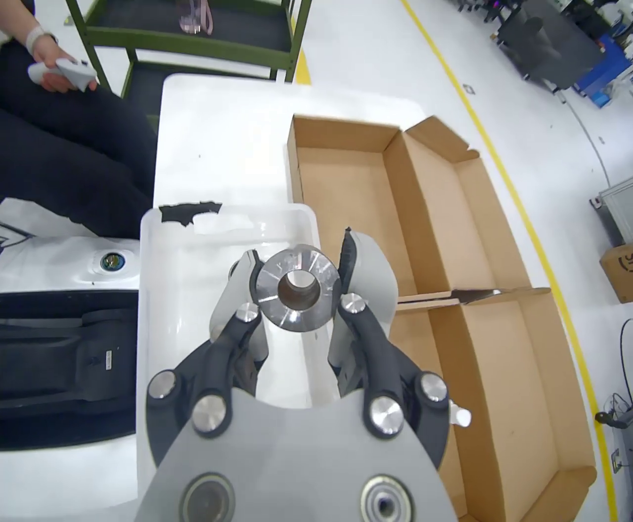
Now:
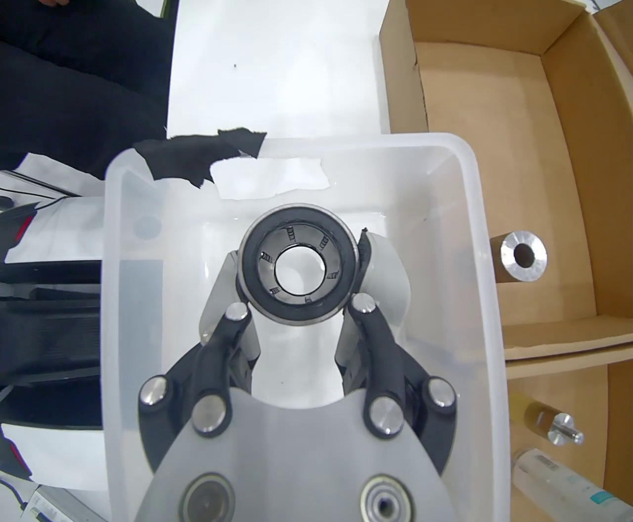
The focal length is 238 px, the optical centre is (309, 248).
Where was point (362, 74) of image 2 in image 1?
[277, 165]
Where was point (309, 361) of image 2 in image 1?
hidden
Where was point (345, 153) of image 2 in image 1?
[258, 212]
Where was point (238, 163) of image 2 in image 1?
[207, 215]
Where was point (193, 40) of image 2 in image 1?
[171, 138]
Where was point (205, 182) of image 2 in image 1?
[189, 223]
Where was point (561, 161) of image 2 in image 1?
[391, 212]
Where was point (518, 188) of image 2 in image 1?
[365, 227]
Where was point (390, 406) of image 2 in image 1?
on the gripper
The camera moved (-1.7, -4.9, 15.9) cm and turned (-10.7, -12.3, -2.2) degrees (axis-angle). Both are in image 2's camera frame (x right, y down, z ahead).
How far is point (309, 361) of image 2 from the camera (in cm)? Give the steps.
Same point in image 1: hidden, so can't triangulate
Depth ≈ 19.9 cm
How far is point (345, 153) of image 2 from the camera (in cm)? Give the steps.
Same point in image 1: (258, 212)
Lens distortion: small
Corrected for the turn = (258, 212) rotated by (10.7, 12.3, 2.2) degrees = (311, 165)
Disparity in x = 311 − 345 = -34 px
Pixels from centre = 311 − 309 = 2 px
Depth = (focal length × move right − pixels from centre × move ahead) / disparity = (238 × (-1.7) − 2 × 15.9) / (-34) = (-404.6 − 31.8) / (-34) = -436.4 / (-34) = 12.8 cm
